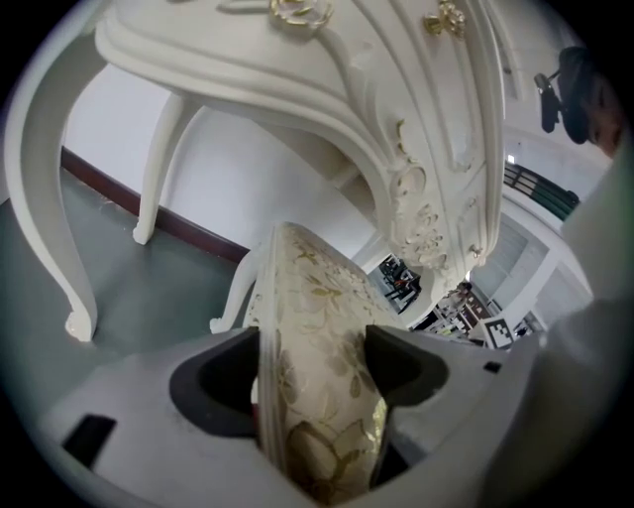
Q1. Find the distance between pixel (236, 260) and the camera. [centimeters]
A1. 66.6

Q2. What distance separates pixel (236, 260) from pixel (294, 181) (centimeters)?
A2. 45.1

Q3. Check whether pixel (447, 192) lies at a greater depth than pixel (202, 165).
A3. No.

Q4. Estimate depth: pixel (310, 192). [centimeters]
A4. 54.9

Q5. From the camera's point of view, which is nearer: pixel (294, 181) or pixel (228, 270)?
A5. pixel (294, 181)

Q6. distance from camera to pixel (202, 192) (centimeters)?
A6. 44.3

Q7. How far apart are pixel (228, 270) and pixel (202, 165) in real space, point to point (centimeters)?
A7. 44.4

